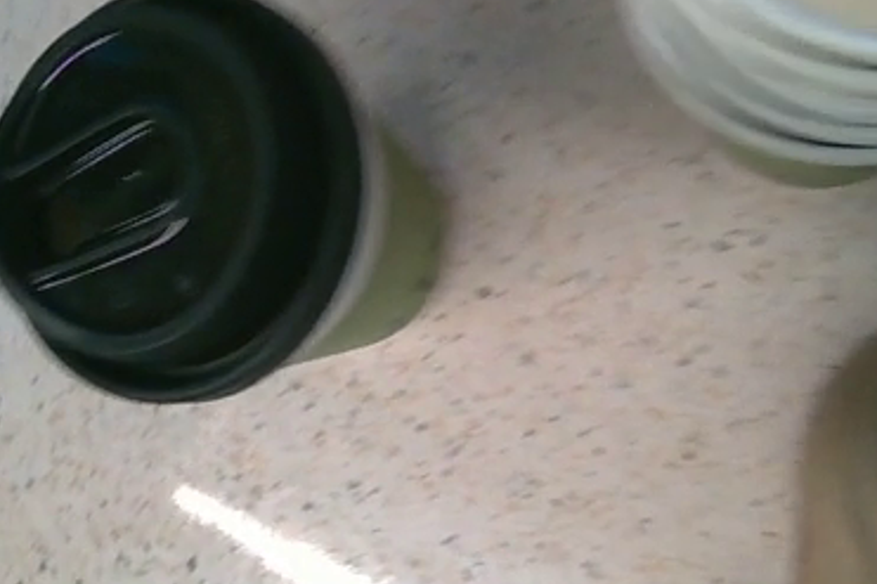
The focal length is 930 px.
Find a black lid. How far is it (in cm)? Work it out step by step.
Location: (169, 180)
Endpoints: (77, 370), (273, 11)
Span in the image = sqrt((273 - 77)^2 + (370 - 11)^2) = 409 px
Actual span ≈ 8.4 cm
Depth = focal length * actual span / span in the image = 930 * 8.4 / 409 = 19.1 cm
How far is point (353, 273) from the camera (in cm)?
18.7
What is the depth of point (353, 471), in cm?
29.9
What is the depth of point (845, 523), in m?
0.167
